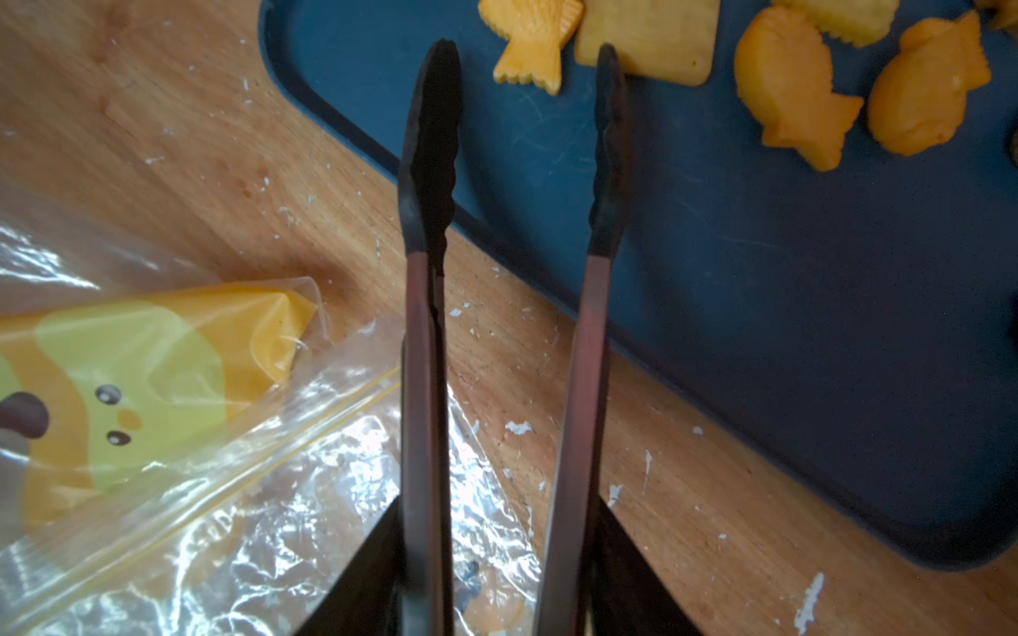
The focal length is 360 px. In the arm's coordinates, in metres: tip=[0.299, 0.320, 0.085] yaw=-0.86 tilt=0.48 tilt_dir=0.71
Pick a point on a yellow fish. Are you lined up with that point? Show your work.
Yellow fish: pixel (534, 41)
Where the gripper would land: (500, 432)
Gap right in the image ≈ 0.013 m
Gap up in the image ≈ 0.154 m
Image right, in the arm's axes = (cos(yaw), sin(yaw)) = (cos(-0.86), sin(-0.86)) = (0.652, -0.758)
Image up, in the arm's axes = (-sin(yaw), cos(yaw)) = (0.758, 0.652)
Move = gap right × image right + gap up × image up = 0.013 × (0.652, -0.758) + 0.154 × (0.758, 0.652) = (0.125, 0.091) m
New position = tip + move = (0.299, 0.320) + (0.125, 0.091) = (0.424, 0.411) m
Length of the move = √(0.125² + 0.091²) = 0.155 m
Lined up (within 0.02 m)? 0.155 ≥ 0.02, so no
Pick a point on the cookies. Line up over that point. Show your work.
Cookies: pixel (798, 82)
Where the gripper would land: (500, 432)
Gap right in the image ≈ 0.117 m
Gap up in the image ≈ 0.136 m
Image right, in the arm's axes = (cos(yaw), sin(yaw)) = (cos(-0.86), sin(-0.86)) = (0.652, -0.758)
Image up, in the arm's axes = (-sin(yaw), cos(yaw)) = (0.758, 0.652)
Move = gap right × image right + gap up × image up = 0.117 × (0.652, -0.758) + 0.136 × (0.758, 0.652) = (0.179, 0.000) m
New position = tip + move = (0.299, 0.320) + (0.179, 0.000) = (0.478, 0.320) m
Length of the move = √(0.179² + 0.000²) = 0.179 m
Lined up before the move (within 0.02 m)? 0.179 ≥ 0.02, so no
